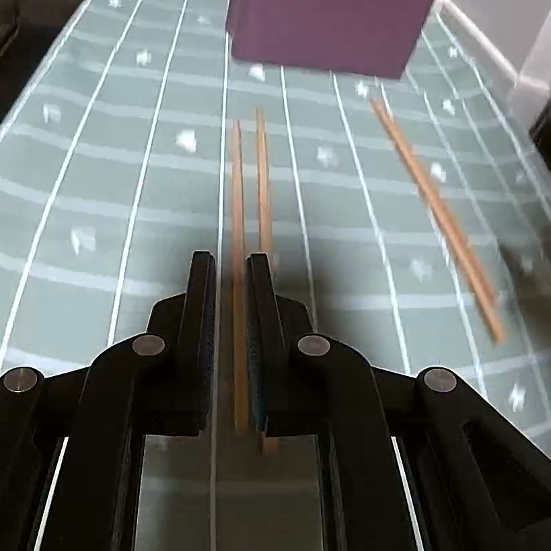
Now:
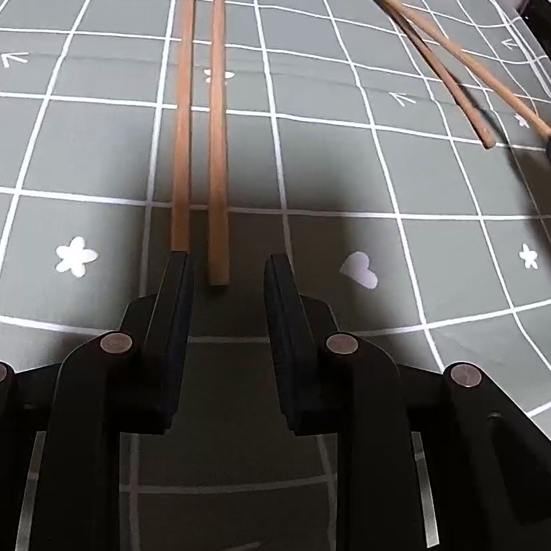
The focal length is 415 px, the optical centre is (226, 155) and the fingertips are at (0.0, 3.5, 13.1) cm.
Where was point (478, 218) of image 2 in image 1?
[475, 366]
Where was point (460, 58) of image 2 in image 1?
[475, 207]
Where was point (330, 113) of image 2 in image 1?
[360, 298]
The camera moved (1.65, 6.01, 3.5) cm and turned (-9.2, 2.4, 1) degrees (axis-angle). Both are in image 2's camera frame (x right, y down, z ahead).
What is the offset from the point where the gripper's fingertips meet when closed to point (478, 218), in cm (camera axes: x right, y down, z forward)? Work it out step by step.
In image 1: (475, 366)
Lens distortion: too large to triangulate
Estimated depth ≈ 16.7 cm
Right of the camera ≈ 11.8 cm
Down from the camera ≈ 3.0 cm
Offset = (right, down, depth) - fingertips = (11.8, 3.0, 16.7) - (0.0, 3.5, 13.1) = (11.8, -0.5, 3.6) cm
Would the fingertips close on that exact spot? no
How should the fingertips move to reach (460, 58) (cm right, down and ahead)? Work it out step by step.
In image 1: (475, 207)
Lens distortion: too large to triangulate
Estimated depth ≈ 22.6 cm
Right of the camera ≈ 14.7 cm
Down from the camera ≈ -6.1 cm
Offset = (right, down, depth) - fingertips = (14.7, -6.1, 22.6) - (0.0, 3.5, 13.1) = (14.7, -9.6, 9.5) cm
Would the fingertips close on that exact spot? no
